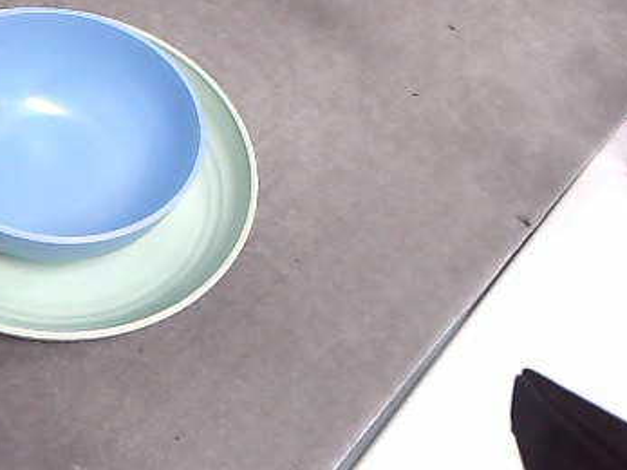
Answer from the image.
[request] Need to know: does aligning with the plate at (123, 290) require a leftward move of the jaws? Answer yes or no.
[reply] yes
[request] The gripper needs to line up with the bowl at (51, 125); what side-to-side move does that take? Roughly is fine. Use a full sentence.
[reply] Measured sideways from the fingers, the position of the bowl at (51, 125) is 90 mm left.
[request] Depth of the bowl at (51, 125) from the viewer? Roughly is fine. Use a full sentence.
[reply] From where the picture was taken, the bowl at (51, 125) is about 441 mm away.
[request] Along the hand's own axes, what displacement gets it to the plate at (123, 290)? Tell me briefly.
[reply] It's 46 mm left, 109 mm down and 251 mm forward.
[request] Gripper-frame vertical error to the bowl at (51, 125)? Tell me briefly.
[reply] The gripper should go 46 mm down.
